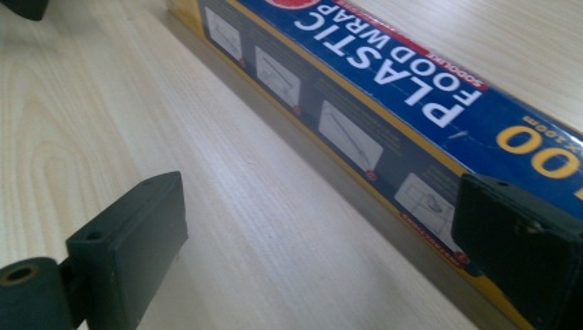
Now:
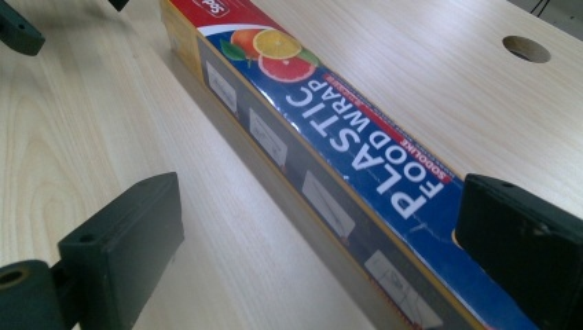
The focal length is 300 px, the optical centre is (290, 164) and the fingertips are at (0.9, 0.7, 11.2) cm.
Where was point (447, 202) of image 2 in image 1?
[487, 109]
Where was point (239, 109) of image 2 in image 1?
[244, 55]
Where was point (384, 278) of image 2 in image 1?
[418, 207]
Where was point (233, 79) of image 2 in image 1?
[234, 16]
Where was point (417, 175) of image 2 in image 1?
[449, 84]
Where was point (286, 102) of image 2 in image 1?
[295, 27]
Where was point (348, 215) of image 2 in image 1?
[373, 139]
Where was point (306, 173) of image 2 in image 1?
[323, 105]
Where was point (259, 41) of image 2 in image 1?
out of view
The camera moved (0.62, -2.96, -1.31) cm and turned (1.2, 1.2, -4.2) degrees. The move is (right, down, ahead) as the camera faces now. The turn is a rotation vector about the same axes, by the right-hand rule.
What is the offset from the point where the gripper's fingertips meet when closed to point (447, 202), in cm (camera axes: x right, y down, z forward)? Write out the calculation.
In image 1: (487, 109)
Lens distortion: small
With the camera's turn undone = (487, 109) rotated by (-1.2, -1.2, 4.2) degrees = (481, 130)
Parallax in y = 130 - 202 = -72 px
Pixels from centre = 130 - 164 = -34 px
Depth = (focal length × move down - pixels from centre × move ahead) / parallax = (300 × (-2.96) - (-34) × (-1.31)) / (-72) = (-888 - 44.54) / (-72) = -932.54 / (-72) = 13.0 cm
Right of the camera = (x - centre x) × depth / focal length = (447 - 290) × 13.0 / 300 = 6.8 cm
Down from the camera = (y - centre y) × depth / focal length = (202 - 164) × 13.0 / 300 = 1.6 cm
From the fingertips = (right, down, depth) - fingertips = (6.8, 1.6, 13.0) - (0.9, 0.7, 11.2) = (5.9, 0.9, 1.8) cm
Would the fingertips close on that exact spot? no
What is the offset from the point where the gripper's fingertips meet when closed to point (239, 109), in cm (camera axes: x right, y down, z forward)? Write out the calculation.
In image 1: (244, 55)
Lens distortion: small
With the camera's turn undone = (244, 55) rotated by (-1.2, -1.2, 4.2) degrees = (246, 58)
Parallax in y = 58 - 109 = -51 px
Pixels from centre = 58 - 164 = -106 px
Depth = (focal length × move down - pixels from centre × move ahead) / parallax = (300 × (-2.96) - (-106) × (-1.31)) / (-51) = (-888 - 138.86) / (-51) = -1026.86 / (-51) = 20.1 cm
Right of the camera = (x - centre x) × depth / focal length = (239 - 290) × 20.1 / 300 = -3.4 cm
Down from the camera = (y - centre y) × depth / focal length = (109 - 164) × 20.1 / 300 = -3.7 cm
From the fingertips = (right, down, depth) - fingertips = (-3.4, -3.7, 20.1) - (0.9, 0.7, 11.2) = (-4.3, -4.4, 8.9) cm
Would the fingertips close on that exact spot? no
